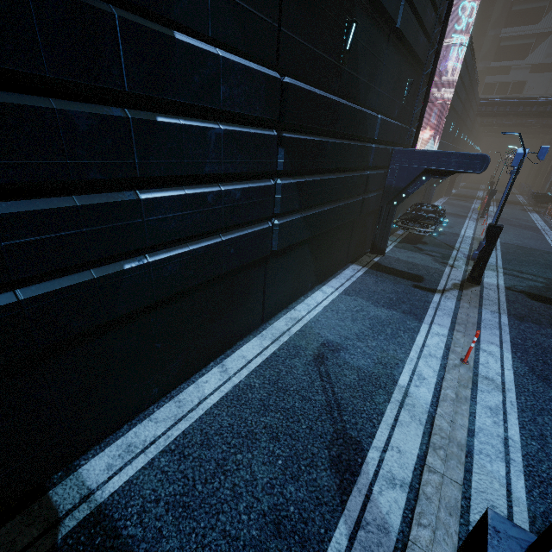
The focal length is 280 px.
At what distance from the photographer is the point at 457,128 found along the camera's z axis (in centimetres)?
2881

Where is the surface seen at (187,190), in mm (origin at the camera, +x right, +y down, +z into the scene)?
(-1381, -1341, 4312)

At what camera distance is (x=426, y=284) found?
11273 mm

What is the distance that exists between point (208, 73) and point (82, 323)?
386cm

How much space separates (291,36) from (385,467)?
8.03 m

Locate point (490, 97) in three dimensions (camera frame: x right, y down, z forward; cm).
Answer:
(2779, -2309, 3578)

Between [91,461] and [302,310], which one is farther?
[302,310]

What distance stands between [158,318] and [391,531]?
4.72 m

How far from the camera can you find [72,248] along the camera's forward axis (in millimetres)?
3238

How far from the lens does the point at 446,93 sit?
17.8 meters

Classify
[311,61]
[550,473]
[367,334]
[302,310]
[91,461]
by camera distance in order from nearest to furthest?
[91,461] → [550,473] → [311,61] → [367,334] → [302,310]

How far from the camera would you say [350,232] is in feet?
38.1

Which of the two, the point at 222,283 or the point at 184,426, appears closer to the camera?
the point at 184,426

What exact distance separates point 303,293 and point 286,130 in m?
5.18

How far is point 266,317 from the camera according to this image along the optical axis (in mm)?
7973

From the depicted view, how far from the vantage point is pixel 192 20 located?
3.77 meters

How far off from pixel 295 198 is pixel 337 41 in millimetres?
3883

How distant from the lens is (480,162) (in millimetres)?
10523

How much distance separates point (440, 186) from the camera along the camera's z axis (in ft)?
105

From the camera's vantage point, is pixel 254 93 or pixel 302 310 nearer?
pixel 254 93

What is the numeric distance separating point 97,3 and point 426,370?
845cm

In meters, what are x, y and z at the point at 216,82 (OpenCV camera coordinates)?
(-0.89, -2.88, 4.10)

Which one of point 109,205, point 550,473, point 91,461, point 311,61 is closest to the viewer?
point 109,205
